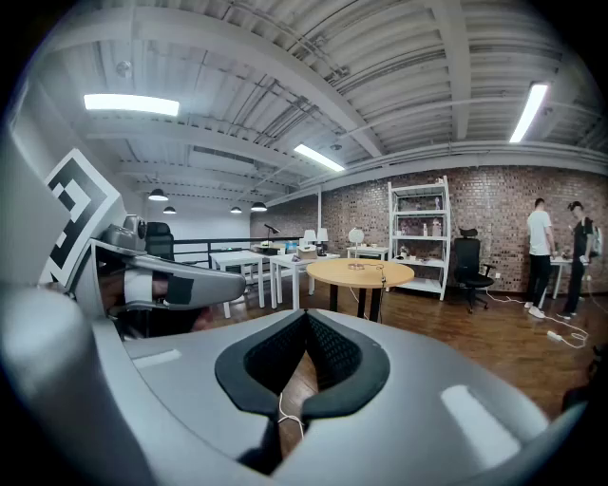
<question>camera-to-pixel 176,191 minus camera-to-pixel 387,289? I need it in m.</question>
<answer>Approx. 1.96 meters</answer>
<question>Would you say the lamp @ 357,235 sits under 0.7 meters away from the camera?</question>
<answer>Nope</answer>
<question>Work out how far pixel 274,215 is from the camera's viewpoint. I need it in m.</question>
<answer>Approx. 6.30 meters</answer>
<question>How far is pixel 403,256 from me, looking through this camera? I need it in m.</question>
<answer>Approx. 2.48 meters</answer>
